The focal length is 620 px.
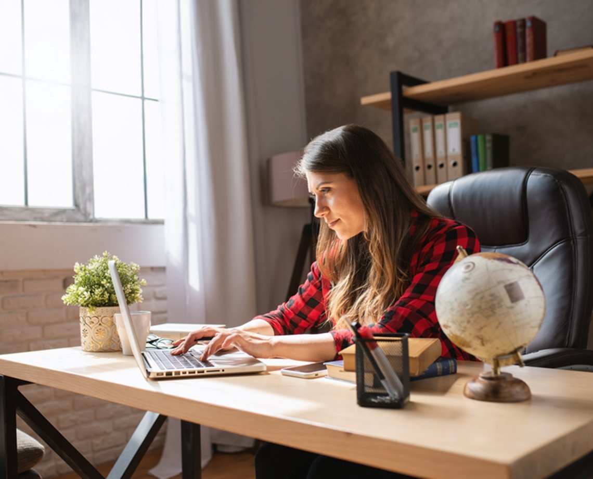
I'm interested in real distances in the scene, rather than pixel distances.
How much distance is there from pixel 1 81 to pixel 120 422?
4.93ft

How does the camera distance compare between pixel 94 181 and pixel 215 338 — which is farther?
pixel 94 181

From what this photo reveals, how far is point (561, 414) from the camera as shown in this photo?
2.55 ft

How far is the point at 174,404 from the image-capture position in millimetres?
938

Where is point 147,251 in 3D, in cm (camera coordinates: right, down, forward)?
(-67, 5, 280)

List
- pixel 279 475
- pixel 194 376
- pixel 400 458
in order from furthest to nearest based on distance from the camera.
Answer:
pixel 279 475, pixel 194 376, pixel 400 458

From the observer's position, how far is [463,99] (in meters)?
2.88

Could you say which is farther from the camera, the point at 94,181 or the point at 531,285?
the point at 94,181

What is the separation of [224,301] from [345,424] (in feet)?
7.33

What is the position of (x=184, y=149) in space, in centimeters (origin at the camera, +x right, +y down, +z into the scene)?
(-51, -41, 287)

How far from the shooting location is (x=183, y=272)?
2.82m

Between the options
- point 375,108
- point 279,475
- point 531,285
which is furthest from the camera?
point 375,108

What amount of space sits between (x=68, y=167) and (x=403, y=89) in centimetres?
152

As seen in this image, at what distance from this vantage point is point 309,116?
360 cm

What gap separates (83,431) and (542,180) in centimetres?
202

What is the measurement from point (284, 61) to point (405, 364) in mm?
2835

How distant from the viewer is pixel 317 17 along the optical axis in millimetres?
3551

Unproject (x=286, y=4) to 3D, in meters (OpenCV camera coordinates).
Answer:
(-0.05, -1.32, 3.50)

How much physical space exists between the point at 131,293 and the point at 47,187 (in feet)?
4.49

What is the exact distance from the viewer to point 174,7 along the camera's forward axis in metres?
2.85

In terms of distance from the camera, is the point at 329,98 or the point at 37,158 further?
the point at 329,98

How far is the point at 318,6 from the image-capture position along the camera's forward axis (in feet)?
11.6

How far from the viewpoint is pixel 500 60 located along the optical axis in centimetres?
257
